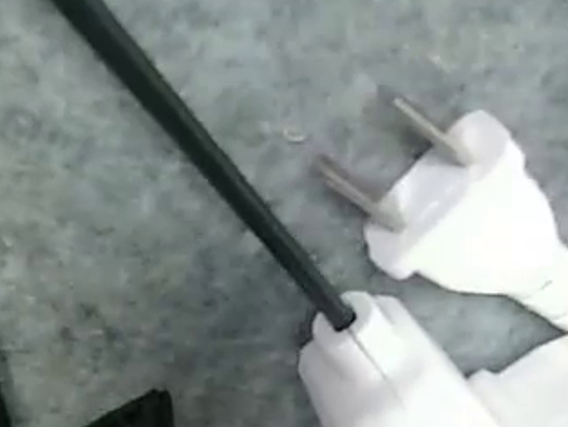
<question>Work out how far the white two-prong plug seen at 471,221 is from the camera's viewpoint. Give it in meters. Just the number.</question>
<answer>0.115</answer>
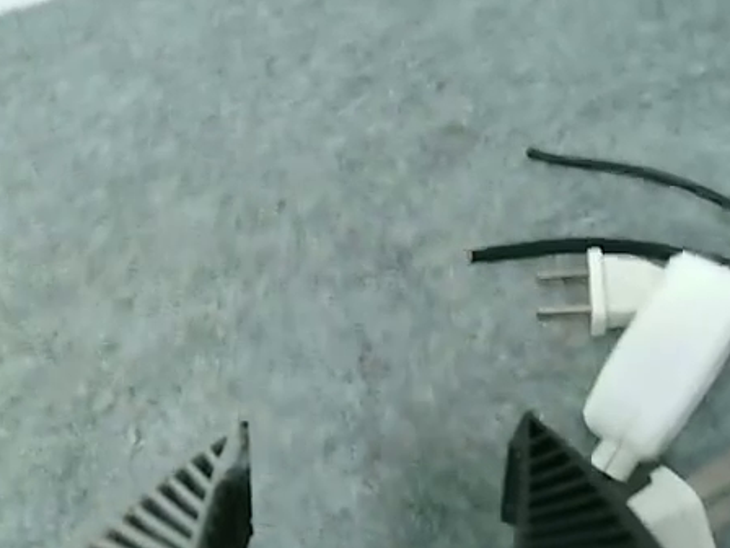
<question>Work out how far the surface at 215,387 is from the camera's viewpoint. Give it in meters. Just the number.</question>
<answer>0.217</answer>
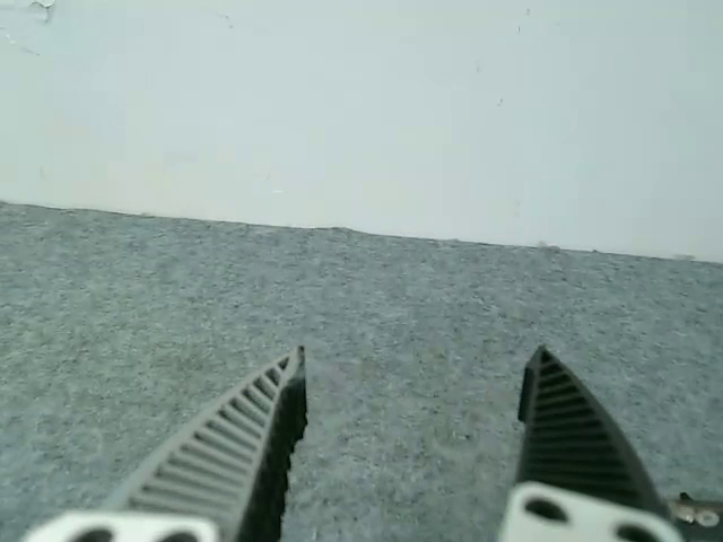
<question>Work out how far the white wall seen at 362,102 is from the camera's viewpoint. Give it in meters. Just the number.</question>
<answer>0.354</answer>
